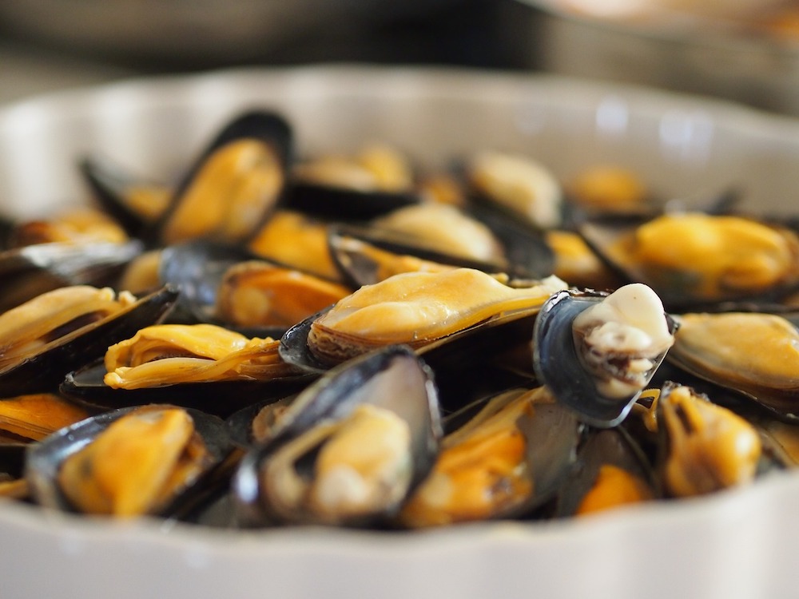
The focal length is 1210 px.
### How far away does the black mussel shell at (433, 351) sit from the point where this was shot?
23.5 cm

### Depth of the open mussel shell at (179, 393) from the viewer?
24.3 cm

